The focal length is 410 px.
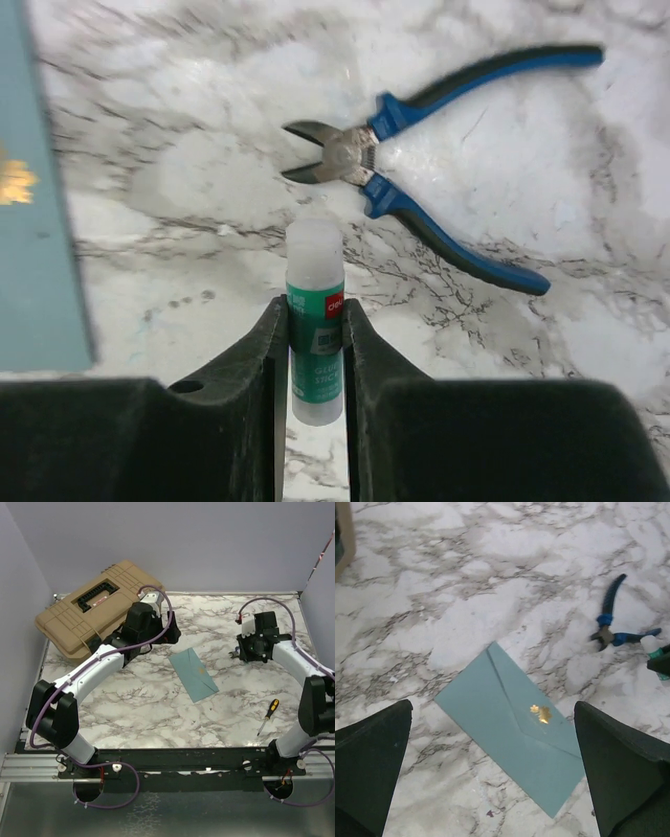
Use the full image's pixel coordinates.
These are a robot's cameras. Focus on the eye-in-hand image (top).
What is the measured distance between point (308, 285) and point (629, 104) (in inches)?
7.60

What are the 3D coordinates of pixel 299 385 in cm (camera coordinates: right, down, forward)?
(-1.3, 4.6, 14.3)

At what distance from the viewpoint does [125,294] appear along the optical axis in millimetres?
219

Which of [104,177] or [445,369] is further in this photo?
[445,369]

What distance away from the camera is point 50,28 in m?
0.18

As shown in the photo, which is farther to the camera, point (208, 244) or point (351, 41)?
point (208, 244)

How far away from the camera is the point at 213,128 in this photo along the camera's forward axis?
7.83 inches

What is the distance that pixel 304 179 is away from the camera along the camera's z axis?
0.628 ft

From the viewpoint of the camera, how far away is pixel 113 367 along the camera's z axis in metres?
0.23

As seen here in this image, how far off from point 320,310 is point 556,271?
6.22 inches

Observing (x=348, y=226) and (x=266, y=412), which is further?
(x=348, y=226)

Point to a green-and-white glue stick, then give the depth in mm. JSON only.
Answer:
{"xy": [316, 313], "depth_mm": 132}

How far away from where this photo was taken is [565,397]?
32 millimetres

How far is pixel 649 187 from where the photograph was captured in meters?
0.21

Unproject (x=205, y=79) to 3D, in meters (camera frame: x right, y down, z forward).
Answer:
(-0.063, -0.082, 0.193)

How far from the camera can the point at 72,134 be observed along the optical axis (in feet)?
0.65

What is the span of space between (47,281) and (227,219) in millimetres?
102

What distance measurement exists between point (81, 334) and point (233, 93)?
15.3cm
